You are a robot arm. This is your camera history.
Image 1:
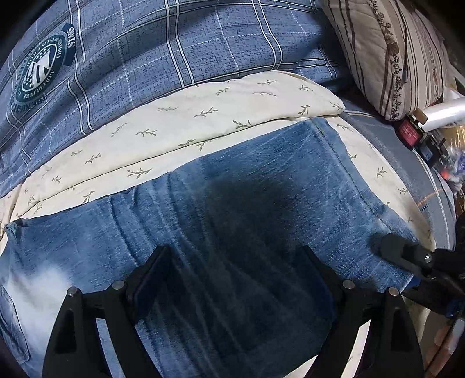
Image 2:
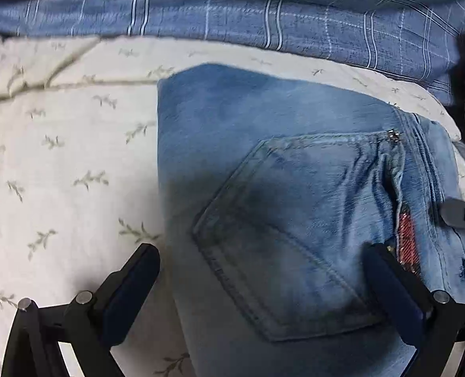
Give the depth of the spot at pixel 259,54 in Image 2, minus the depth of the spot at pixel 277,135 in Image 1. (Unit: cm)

10.6 cm

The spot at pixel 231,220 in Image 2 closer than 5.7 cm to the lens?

no

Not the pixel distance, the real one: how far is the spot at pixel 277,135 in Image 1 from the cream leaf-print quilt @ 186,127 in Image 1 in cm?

~9.4 cm

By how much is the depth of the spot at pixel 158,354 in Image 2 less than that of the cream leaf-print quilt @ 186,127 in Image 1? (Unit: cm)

7.0 cm

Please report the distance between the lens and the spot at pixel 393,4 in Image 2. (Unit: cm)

~22.5 cm

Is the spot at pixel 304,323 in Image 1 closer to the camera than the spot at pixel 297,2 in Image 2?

yes

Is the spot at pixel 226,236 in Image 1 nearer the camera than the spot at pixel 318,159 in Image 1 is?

yes

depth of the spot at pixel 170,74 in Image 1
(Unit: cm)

~18.9 cm

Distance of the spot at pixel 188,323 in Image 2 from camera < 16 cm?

yes

